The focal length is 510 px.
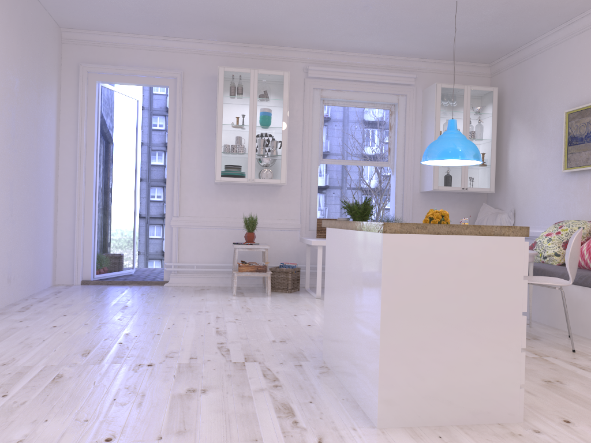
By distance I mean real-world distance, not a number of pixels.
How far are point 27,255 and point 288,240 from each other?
2859mm

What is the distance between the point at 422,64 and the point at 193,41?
2.88 metres

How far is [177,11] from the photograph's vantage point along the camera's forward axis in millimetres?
5253

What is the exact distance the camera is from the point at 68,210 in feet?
19.4

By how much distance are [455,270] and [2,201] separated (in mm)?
3865

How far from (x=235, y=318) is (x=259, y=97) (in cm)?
274

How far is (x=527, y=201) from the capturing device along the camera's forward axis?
233 inches

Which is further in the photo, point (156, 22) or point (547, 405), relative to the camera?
point (156, 22)

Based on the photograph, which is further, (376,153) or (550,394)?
(376,153)

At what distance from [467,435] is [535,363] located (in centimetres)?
136

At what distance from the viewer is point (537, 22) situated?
17.2 feet

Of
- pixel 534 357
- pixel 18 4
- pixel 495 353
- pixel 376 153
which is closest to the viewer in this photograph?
pixel 495 353

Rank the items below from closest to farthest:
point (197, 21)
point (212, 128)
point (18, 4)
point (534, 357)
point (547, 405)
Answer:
point (547, 405) < point (534, 357) < point (18, 4) < point (197, 21) < point (212, 128)

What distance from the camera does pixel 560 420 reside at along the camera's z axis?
224 centimetres

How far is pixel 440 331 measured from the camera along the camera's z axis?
2.13 metres

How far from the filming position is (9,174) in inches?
176

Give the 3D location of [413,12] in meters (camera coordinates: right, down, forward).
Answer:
(1.18, -2.08, 5.11)

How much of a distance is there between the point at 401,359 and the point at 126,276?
18.1 ft

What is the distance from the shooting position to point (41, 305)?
458 centimetres

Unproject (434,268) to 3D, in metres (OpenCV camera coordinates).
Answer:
(0.58, 0.19, 2.12)

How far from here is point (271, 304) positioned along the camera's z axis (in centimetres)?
500

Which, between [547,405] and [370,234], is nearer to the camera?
[370,234]

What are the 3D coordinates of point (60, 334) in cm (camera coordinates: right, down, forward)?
(-161, 78, 351)
